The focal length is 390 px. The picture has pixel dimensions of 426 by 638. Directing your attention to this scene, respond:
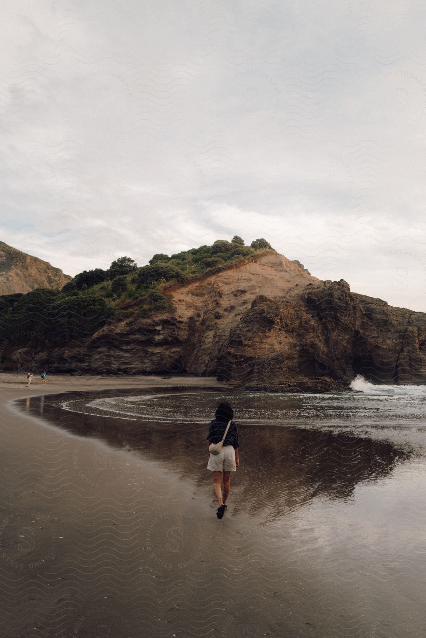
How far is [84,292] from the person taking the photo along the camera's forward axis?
174 feet

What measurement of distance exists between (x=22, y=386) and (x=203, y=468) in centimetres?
2561

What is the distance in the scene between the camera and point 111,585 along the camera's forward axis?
12.4ft

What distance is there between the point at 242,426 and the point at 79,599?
10.5 metres

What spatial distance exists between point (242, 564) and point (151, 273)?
156 feet

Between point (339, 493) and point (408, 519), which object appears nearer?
point (408, 519)

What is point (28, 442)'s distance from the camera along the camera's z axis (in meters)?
9.64

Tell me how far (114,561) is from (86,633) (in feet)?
3.56

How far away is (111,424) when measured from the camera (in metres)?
13.5

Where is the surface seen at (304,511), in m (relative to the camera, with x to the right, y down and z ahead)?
(1.38, 2.89, 5.88)

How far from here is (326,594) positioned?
372cm

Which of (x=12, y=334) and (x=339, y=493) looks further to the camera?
(x=12, y=334)

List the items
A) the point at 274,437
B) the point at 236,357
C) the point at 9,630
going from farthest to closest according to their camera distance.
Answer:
the point at 236,357, the point at 274,437, the point at 9,630

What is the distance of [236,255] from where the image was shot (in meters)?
56.8

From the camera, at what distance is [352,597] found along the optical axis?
3.67m

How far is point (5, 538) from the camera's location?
455cm

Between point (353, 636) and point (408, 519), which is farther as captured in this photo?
point (408, 519)

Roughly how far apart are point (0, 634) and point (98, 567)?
1.09 m

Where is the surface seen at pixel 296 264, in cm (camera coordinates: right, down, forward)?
(1218, -792, 5706)

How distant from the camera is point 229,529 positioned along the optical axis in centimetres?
516

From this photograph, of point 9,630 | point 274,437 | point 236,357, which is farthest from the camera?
point 236,357

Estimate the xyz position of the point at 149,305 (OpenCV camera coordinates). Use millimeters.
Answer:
(-7238, -1548, 44469)

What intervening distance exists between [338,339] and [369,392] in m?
6.68
